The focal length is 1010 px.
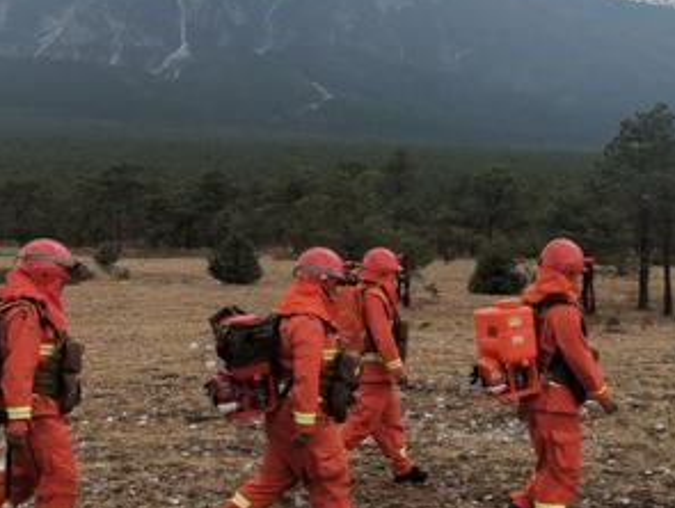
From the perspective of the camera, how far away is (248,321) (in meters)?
8.92

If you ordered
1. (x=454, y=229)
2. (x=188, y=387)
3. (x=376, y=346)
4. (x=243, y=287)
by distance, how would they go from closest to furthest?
(x=376, y=346)
(x=188, y=387)
(x=243, y=287)
(x=454, y=229)

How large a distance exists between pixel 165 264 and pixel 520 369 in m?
50.9

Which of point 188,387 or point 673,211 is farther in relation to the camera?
point 673,211

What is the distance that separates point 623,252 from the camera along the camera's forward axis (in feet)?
123

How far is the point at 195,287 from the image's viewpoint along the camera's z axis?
43.0 metres

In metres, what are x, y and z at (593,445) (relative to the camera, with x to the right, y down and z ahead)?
(3.57, 2.66, 13.83)

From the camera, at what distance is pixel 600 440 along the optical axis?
14072 millimetres

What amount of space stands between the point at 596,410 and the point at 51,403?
981cm

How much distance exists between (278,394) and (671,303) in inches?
1261

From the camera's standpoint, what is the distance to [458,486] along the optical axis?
38.9 feet

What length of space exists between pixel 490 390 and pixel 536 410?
20.2 inches

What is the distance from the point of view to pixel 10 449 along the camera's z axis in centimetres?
866

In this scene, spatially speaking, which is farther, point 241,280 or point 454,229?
point 454,229

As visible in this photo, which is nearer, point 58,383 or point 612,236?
point 58,383

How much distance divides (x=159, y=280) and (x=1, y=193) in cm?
3202

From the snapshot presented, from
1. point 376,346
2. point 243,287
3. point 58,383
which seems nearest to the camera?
point 58,383

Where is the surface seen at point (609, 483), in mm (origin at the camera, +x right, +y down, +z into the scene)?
(3261, 2750, 11881)

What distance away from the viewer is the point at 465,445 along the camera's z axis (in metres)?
13.9

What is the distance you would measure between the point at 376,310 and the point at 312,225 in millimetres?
22390

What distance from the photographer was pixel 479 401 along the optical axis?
1687 cm

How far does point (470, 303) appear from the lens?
3771 cm

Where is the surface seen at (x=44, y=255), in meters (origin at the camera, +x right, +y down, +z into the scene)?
(-2.55, 0.01, 9.21)
